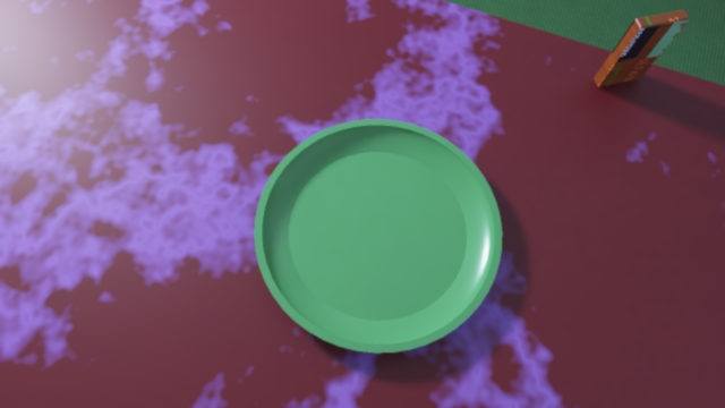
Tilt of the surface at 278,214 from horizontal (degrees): 26
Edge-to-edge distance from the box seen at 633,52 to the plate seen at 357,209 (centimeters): 11.5
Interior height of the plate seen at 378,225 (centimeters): 0.9
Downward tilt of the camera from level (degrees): 67
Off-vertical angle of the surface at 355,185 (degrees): 90
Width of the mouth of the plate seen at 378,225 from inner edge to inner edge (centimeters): 13.8
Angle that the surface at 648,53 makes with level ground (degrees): 90
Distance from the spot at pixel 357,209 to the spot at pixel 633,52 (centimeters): 20.3
